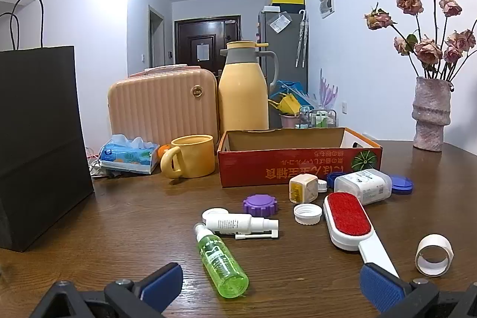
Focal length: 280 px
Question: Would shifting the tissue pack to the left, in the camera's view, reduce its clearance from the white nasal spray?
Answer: No

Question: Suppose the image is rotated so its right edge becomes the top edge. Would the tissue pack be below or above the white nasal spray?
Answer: Below

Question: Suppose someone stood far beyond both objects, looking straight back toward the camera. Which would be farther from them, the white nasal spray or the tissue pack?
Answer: The white nasal spray

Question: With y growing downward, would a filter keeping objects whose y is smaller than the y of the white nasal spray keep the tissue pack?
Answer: Yes

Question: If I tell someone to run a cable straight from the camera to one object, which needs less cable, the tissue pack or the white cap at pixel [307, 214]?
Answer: The white cap

